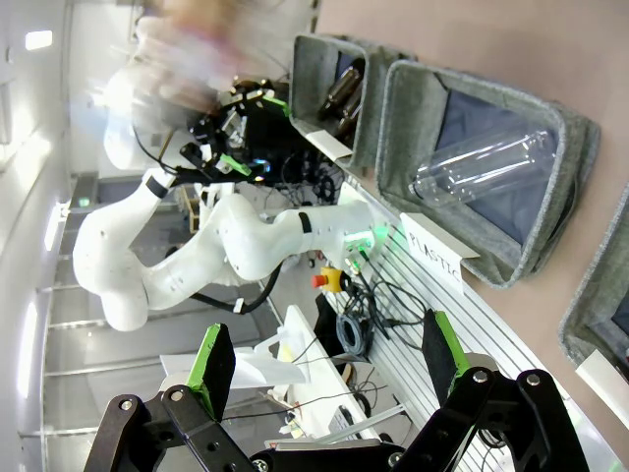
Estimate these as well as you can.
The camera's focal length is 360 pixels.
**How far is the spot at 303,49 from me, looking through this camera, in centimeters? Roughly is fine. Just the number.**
74

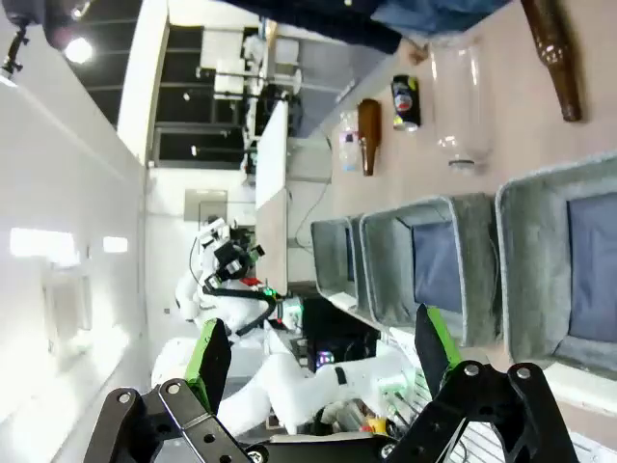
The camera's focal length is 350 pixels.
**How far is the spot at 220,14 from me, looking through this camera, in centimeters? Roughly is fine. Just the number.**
429

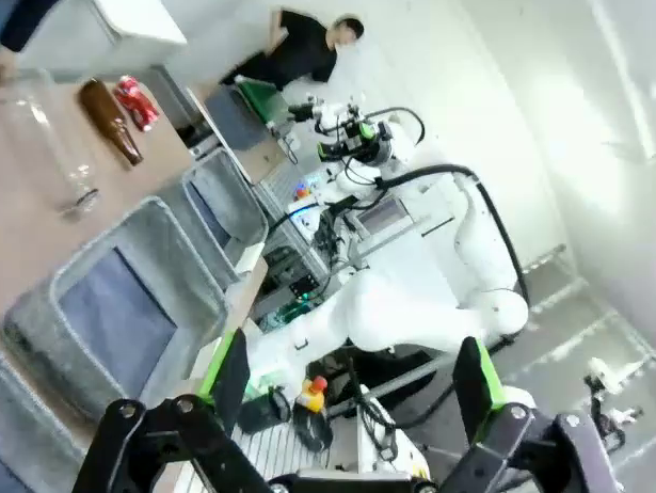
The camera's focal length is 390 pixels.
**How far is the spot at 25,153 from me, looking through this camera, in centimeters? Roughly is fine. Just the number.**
44

